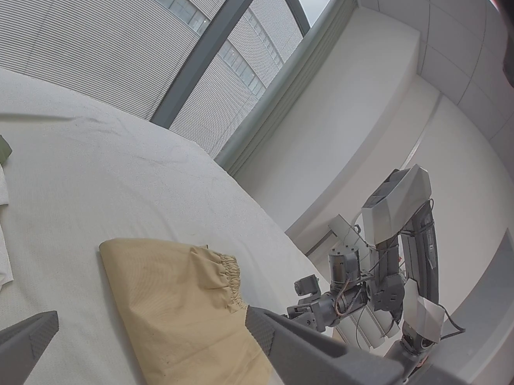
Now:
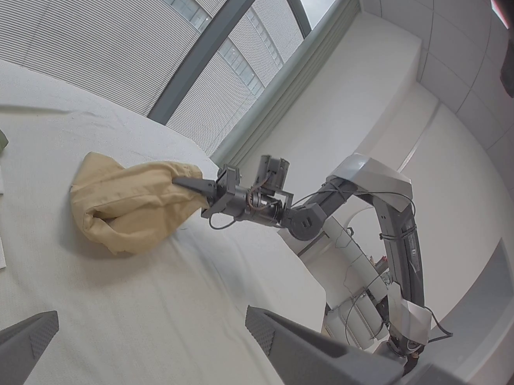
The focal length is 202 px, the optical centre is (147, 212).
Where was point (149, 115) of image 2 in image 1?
[152, 119]
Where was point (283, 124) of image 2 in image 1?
[286, 123]
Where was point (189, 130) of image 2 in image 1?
[193, 133]
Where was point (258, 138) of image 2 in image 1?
[262, 138]
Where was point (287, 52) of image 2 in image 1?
[287, 51]
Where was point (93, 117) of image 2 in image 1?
[96, 124]
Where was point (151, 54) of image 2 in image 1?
[151, 58]
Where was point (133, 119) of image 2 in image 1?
[137, 124]
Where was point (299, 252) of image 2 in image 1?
[307, 251]
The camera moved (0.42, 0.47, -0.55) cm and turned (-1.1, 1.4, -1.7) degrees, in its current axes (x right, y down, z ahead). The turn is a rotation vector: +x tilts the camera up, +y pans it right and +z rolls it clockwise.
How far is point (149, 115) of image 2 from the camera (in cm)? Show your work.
In image 1: (152, 119)
Lens distortion: too large to triangulate
Depth ~ 142.7 cm
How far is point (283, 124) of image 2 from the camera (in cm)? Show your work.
In image 1: (286, 123)
Lens distortion: too large to triangulate
Depth ~ 167.3 cm
